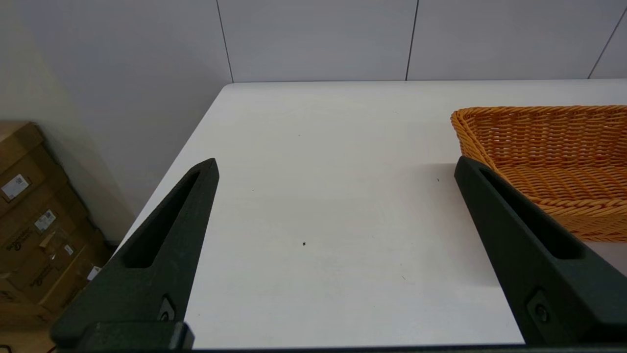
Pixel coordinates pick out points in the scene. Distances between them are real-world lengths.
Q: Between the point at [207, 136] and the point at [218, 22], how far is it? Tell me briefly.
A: Somewhere around 27.3 centimetres.
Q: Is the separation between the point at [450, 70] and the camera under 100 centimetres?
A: Yes.
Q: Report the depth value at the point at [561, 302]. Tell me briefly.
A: Roughly 7.1 centimetres.
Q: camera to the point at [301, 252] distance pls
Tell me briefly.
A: Somewhere near 35.6 centimetres.
